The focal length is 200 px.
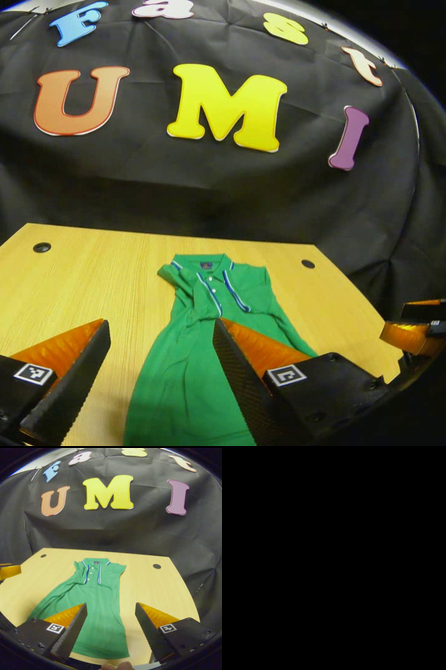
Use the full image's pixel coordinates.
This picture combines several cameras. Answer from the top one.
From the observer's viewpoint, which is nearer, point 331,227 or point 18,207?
point 18,207

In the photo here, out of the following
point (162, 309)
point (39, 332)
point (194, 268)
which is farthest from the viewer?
point (194, 268)

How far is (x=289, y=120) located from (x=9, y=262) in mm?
857

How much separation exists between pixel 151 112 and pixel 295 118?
421 mm

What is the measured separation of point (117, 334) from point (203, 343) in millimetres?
138

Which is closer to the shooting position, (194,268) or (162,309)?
(162,309)

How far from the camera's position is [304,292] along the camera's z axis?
456 millimetres

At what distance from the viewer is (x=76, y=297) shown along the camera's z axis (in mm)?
261

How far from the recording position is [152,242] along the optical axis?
19.94 inches

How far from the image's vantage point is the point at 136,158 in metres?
0.46

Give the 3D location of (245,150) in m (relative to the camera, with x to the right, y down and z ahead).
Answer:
(0.074, -0.231, 0.530)

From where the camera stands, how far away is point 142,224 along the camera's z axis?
1.825ft

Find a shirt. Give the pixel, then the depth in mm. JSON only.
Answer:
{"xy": [202, 347], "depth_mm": 255}

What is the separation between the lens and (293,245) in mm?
709

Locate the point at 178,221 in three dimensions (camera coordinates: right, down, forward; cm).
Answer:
(-13.4, -0.5, 58.4)

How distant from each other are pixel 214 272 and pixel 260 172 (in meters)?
0.35

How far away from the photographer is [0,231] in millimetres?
375

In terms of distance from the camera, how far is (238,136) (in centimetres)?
50.2
